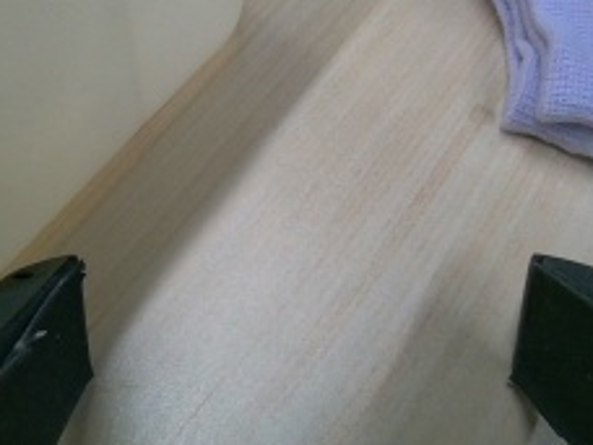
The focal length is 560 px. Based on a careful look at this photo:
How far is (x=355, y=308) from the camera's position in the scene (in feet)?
0.354

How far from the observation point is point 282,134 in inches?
5.09

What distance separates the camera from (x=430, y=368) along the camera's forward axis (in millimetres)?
103

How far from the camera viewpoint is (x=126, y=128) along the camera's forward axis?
115 millimetres

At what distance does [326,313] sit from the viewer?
0.350 feet

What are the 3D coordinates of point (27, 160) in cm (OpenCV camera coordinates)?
(-4.5, -1.0, 9.0)

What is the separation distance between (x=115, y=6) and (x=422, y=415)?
8.6 cm

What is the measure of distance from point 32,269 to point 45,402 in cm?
2.3

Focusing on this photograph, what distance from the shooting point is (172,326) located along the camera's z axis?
0.336 ft

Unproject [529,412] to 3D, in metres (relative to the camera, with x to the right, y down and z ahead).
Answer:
(0.040, 0.033, 0.100)

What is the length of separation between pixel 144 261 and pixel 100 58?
38 millimetres

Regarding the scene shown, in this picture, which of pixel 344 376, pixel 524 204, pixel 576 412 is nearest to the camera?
pixel 576 412

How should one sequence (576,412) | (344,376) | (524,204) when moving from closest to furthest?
(576,412), (344,376), (524,204)

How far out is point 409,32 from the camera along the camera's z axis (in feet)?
0.496

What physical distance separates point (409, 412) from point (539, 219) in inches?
2.02

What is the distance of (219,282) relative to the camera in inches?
4.25

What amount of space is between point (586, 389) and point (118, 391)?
7.2cm

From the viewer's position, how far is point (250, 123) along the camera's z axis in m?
0.130

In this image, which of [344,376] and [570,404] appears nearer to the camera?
[570,404]

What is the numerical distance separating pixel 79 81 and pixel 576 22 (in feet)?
0.375

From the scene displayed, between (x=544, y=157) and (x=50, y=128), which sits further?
(x=544, y=157)

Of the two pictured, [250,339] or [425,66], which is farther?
[425,66]

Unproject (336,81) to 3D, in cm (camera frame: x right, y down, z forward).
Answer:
(0.9, -3.4, 14.0)
